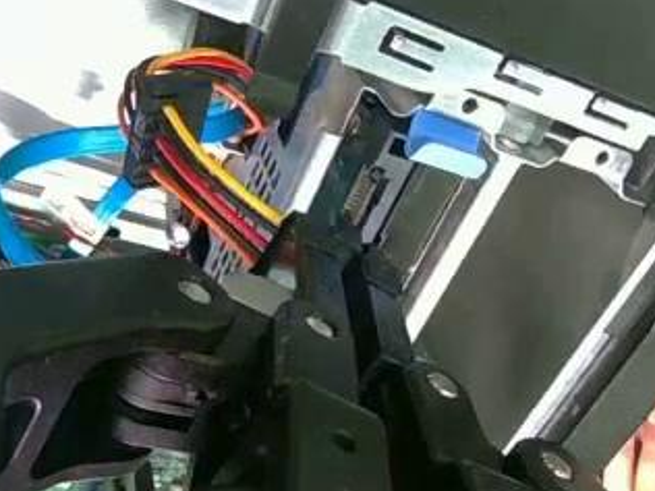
What is the distance between the camera and point (x=471, y=228) (mm)? Tell me briefly.
Point (x=471, y=228) has a depth from the camera of 197 mm.

Report the depth value at point (x=125, y=380). Measure in mm. Tell me briefly.
The depth of point (x=125, y=380) is 109 mm.

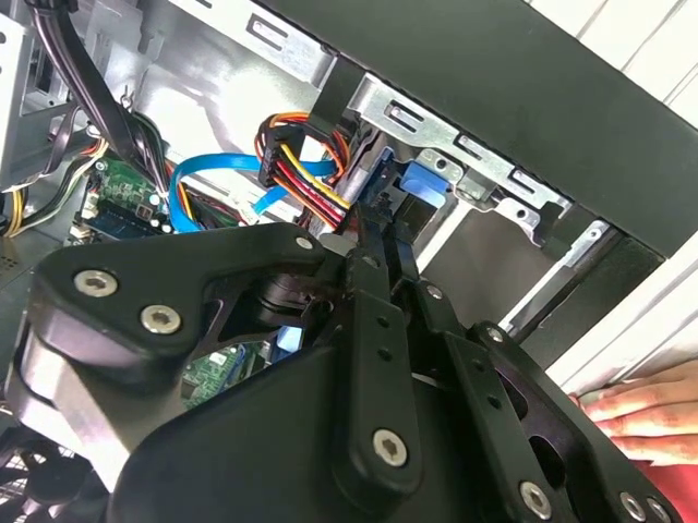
What is the distance between the camera and point (x=121, y=232) (mm)? Tell me briefly.
Point (x=121, y=232) has a depth from the camera of 306 mm.

Report the depth value at point (x=445, y=381). Measure in mm. Tell me briefly.
The depth of point (x=445, y=381) is 97 mm.

